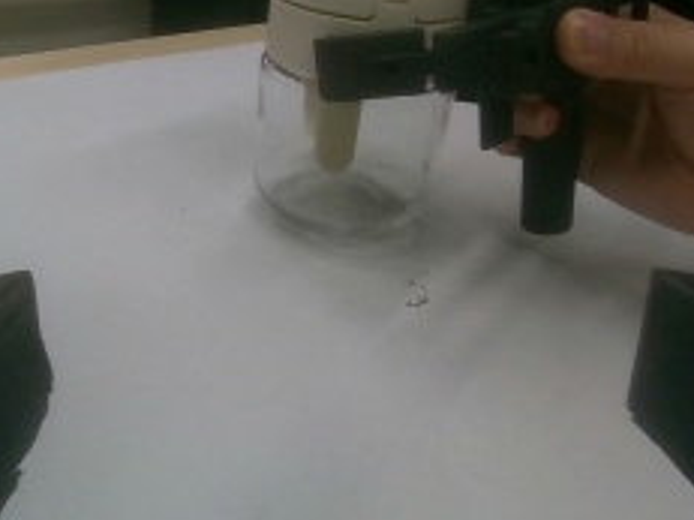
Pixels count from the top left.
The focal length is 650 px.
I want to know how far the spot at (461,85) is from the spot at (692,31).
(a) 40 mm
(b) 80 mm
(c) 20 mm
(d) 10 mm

b

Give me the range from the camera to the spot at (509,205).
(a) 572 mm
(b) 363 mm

b

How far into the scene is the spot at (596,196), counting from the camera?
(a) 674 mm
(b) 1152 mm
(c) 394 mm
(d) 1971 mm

c

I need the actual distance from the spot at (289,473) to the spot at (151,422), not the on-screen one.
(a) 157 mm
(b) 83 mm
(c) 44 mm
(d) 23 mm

c

